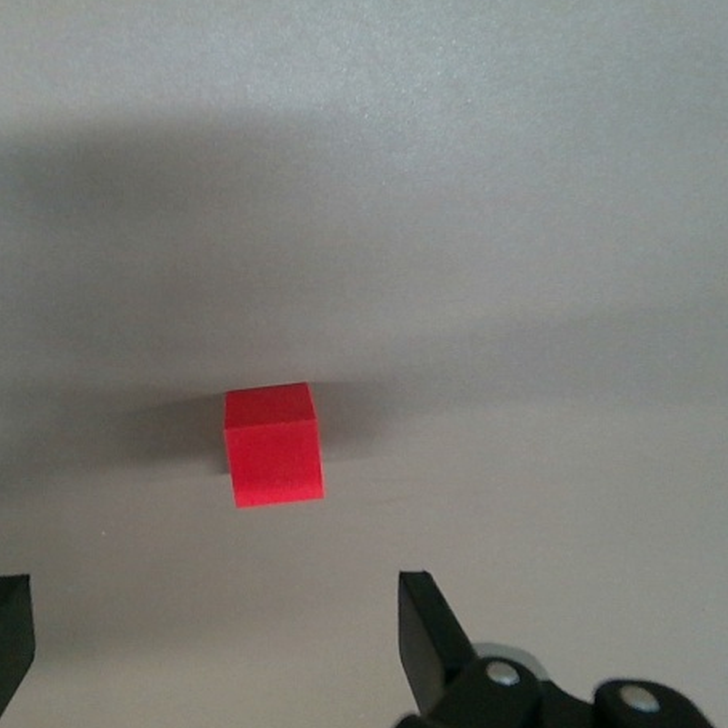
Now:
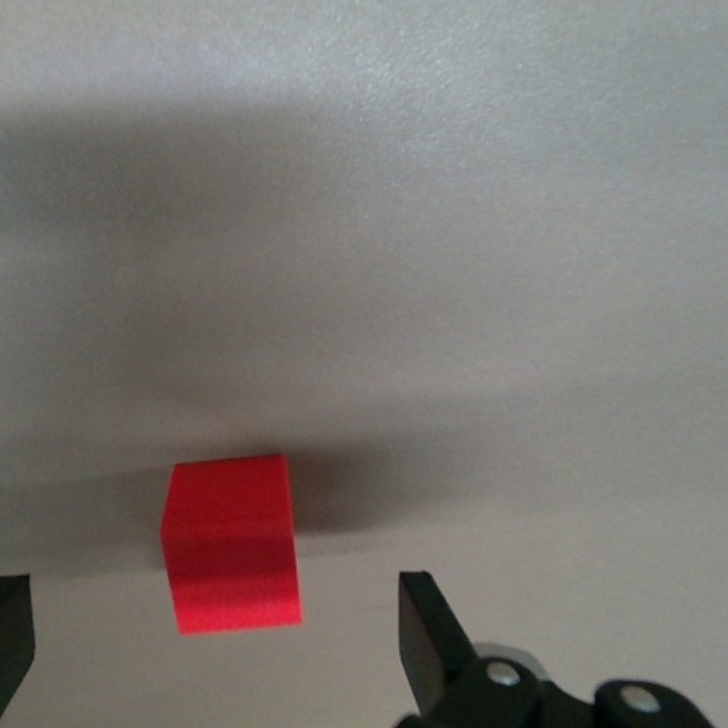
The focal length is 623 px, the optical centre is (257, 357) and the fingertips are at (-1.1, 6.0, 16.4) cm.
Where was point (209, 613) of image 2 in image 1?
[259, 491]
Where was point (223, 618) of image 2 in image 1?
[270, 494]
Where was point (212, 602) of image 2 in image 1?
[262, 482]
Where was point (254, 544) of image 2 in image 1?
[290, 439]
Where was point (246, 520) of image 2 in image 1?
[283, 422]
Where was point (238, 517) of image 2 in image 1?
[278, 420]
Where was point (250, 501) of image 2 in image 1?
[286, 411]
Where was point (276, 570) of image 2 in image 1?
[306, 458]
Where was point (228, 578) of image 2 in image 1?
[272, 464]
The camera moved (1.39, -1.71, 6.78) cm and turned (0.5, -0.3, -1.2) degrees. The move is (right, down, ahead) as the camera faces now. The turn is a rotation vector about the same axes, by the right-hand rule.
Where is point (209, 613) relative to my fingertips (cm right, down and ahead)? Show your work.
In image 1: (259, 491)
Lens distortion: small
Corrected for the turn = (259, 491) rotated by (-0.5, 0.3, 1.2) degrees = (259, 497)
Parallax in y = 497 - 613 = -116 px
Pixels from centre = 497 - 357 = 140 px
Depth = (focal length · move down - pixels from centre · move ahead) / parallax = (623 · (-1.71) - 140 · 6.78) / (-116) = (-1065.33 - 949.2) / (-116) = -2014.53 / (-116) = 17.4 cm
Right of the camera = (x - centre x) · depth / focal length = (209 - 257) · 17.4 / 623 = -1.3 cm
Down from the camera = (y - centre y) · depth / focal length = (613 - 357) · 17.4 / 623 = 7.1 cm
From the fingertips = (right, down, depth) - fingertips = (-1.3, 7.1, 17.4) - (-1.1, 6.0, 16.4) = (-0.2, 1.1, 1.0) cm
Between the fingers? maybe
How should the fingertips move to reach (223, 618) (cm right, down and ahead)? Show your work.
In image 1: (270, 494)
Lens distortion: small
Corrected for the turn = (270, 494) rotated by (-0.5, 0.3, 1.2) degrees = (270, 500)
Parallax in y = 500 - 618 = -118 px
Pixels from centre = 500 - 357 = 143 px
Depth = (focal length · move down - pixels from centre · move ahead) / parallax = (623 · (-1.71) - 143 · 6.78) / (-118) = (-1065.33 - 969.54) / (-118) = -2034.87 / (-118) = 17.2 cm
Right of the camera = (x - centre x) · depth / focal length = (223 - 257) · 17.2 / 623 = -0.9 cm
Down from the camera = (y - centre y) · depth / focal length = (618 - 357) · 17.2 / 623 = 7.2 cm
From the fingertips = (right, down, depth) - fingertips = (-0.9, 7.2, 17.2) - (-1.1, 6.0, 16.4) = (0.2, 1.2, 0.8) cm
Between the fingers? maybe
